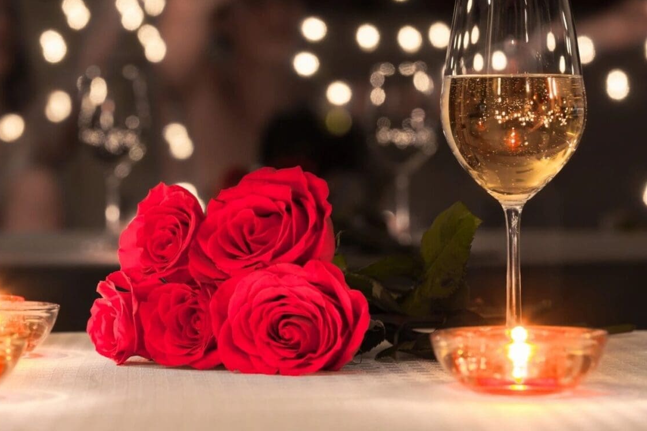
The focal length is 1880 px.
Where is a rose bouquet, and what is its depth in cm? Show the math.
Pixel: (233, 282)
Edges: (98, 290), (344, 277)
Apparent size = sqrt((344 - 98)^2 + (290 - 277)^2) = 246 px
Actual size ≈ 12.8 cm
Depth = focal length * actual size / apparent size = 1880 * 12.8 / 246 = 97.8 cm
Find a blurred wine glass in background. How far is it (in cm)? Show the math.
Pixel: (403, 132)
Edges: (400, 242), (406, 61)
Apparent size = sqrt((406 - 400)^2 + (242 - 61)^2) = 181 px
Actual size ≈ 23.8 cm
Depth = focal length * actual size / apparent size = 1880 * 23.8 / 181 = 247.2 cm
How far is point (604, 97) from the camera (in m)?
2.949
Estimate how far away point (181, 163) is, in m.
2.946
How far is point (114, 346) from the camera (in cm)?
99.5
